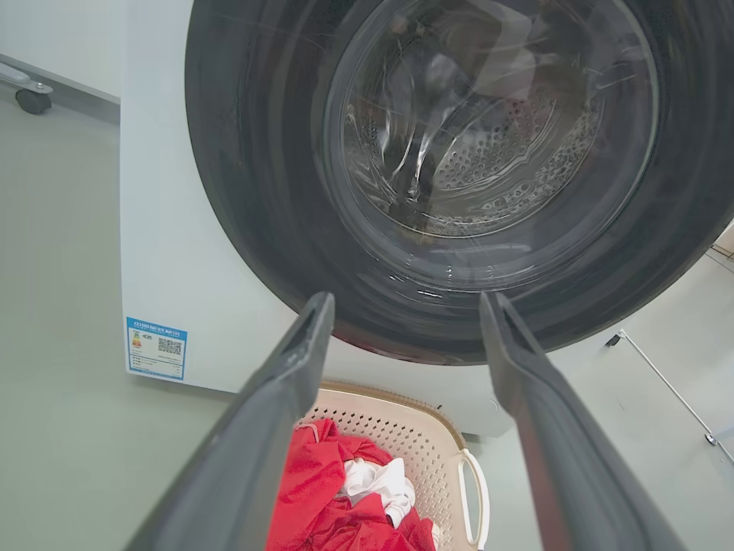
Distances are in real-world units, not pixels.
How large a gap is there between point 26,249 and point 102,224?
13.4 cm

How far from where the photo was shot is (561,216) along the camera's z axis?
39.4 cm

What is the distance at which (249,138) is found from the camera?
0.323 metres

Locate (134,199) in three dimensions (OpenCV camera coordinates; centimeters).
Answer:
(-23.1, -7.6, 39.5)

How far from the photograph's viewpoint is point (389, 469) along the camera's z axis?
0.486m

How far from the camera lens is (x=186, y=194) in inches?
15.02

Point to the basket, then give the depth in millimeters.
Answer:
(404, 435), 513 millimeters

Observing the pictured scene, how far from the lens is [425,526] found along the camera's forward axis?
1.446 ft

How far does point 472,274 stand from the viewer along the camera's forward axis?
1.402ft

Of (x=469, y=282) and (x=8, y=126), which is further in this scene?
(x=8, y=126)

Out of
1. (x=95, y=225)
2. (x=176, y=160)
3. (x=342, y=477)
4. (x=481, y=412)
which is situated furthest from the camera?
(x=95, y=225)

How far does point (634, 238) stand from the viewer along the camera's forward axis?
0.364 meters

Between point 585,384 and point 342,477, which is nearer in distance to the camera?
point 342,477

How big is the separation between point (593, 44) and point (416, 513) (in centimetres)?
54.4

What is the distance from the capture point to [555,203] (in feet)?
1.284

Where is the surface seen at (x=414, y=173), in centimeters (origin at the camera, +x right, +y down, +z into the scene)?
(5.1, -10.7, 39.3)

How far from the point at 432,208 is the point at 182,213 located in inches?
10.20
